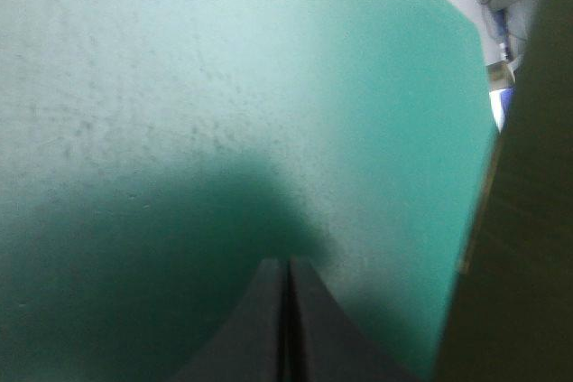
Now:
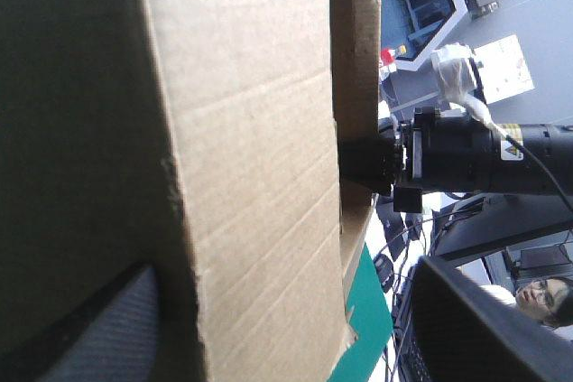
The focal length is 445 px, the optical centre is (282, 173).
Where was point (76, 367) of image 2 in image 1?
on the gripper
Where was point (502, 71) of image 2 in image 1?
out of view
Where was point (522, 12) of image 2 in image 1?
out of view
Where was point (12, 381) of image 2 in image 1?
on the gripper
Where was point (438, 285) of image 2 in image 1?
on the gripper
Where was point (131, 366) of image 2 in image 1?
on the gripper
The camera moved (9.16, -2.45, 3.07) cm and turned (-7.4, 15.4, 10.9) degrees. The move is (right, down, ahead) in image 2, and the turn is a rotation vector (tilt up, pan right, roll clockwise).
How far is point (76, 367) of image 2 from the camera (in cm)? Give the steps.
Match in image 1: it moves with the camera, so can't triangulate
Depth ≈ 7.5 cm
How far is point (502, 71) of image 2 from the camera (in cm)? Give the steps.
Match in image 1: out of view, so can't triangulate
Depth ≈ 252.0 cm
